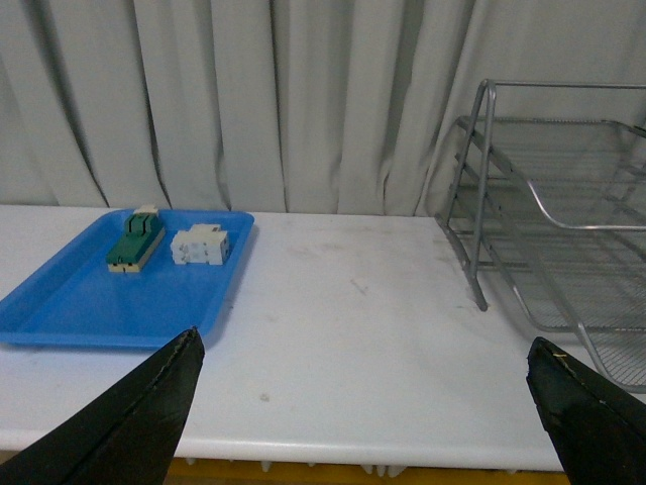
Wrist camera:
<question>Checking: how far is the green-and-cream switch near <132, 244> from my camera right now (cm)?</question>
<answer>Its depth is about 60.1 cm.</answer>
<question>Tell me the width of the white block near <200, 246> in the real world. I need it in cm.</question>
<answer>That'd be about 8.3 cm.</answer>
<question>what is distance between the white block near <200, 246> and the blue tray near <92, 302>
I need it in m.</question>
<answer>Estimated: 0.159 m.</answer>
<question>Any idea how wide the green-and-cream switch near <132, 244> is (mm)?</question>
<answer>It measures about 56 mm.</answer>
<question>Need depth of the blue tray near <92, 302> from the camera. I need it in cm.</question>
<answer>The depth is 52.8 cm.</answer>
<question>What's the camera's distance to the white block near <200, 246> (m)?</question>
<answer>Maybe 0.594 m.</answer>
